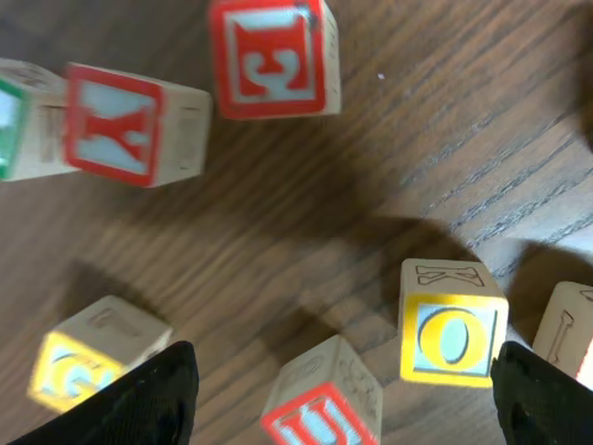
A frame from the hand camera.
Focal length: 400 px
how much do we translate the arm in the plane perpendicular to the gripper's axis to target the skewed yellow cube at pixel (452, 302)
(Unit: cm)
right 3.3 centimetres, up 0.1 centimetres
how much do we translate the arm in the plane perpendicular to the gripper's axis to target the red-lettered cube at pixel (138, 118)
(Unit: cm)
left 5.6 centimetres, up 4.9 centimetres
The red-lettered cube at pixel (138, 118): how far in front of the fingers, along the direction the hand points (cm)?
about 4.3 centimetres
